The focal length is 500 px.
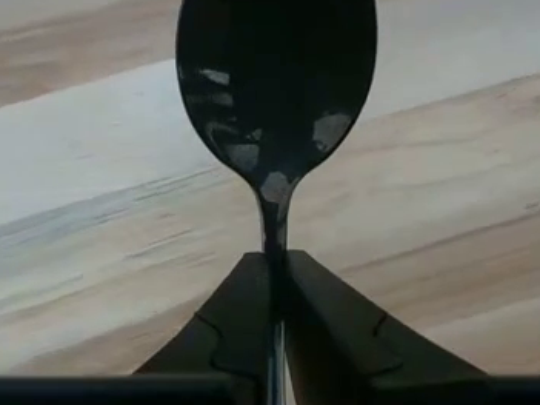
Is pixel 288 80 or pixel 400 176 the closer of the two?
pixel 288 80

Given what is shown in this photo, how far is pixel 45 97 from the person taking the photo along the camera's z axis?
189 mm

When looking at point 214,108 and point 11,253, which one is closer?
point 214,108

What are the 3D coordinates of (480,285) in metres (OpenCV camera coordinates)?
(0.085, 0.034, 0.209)

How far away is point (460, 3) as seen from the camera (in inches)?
8.02

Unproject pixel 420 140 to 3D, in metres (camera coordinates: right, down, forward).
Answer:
(0.060, -0.025, 0.204)

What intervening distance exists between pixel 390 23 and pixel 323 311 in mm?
157

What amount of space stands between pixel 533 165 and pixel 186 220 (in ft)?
0.466

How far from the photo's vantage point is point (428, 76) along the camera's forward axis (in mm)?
204

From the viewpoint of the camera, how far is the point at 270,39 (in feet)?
0.303

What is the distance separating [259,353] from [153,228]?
139 mm

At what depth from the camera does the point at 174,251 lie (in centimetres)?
19.7

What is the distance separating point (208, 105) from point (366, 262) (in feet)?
0.410

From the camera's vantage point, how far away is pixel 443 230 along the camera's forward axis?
207 mm

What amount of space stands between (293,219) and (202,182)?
39 millimetres

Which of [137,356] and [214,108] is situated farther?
[137,356]

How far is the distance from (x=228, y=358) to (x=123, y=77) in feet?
0.510

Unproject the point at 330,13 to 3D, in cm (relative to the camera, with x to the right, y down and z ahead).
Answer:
(1.1, -3.5, 9.1)

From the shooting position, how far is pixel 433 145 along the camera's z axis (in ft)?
0.672

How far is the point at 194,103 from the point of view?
99 millimetres

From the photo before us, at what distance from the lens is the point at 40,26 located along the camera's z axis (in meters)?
0.188
